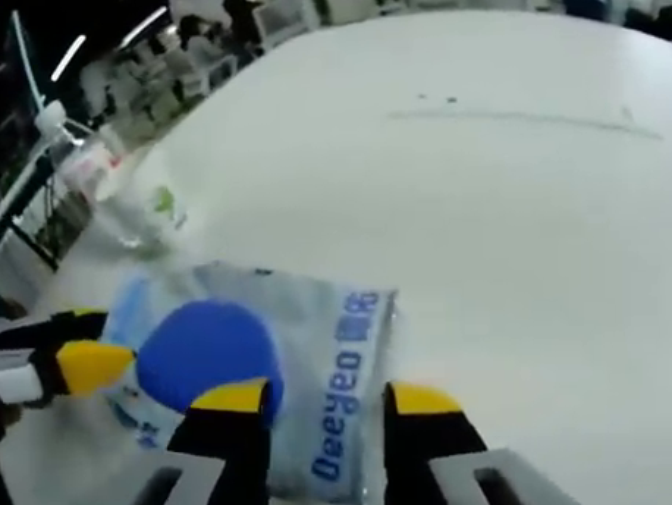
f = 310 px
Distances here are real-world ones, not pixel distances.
The estimated distance from point (145, 27) to point (326, 501) is 216 inches.
The segment joining point (132, 433) and point (294, 386) has a length of 5 inches.
Comparing point (157, 411) and point (326, 501), the smaller distance from the camera belongs to point (326, 501).
In this image, the depth of point (294, 386) is roughly 5 inches.
Given point (145, 27) and point (388, 219), the farther one from the lens is point (145, 27).
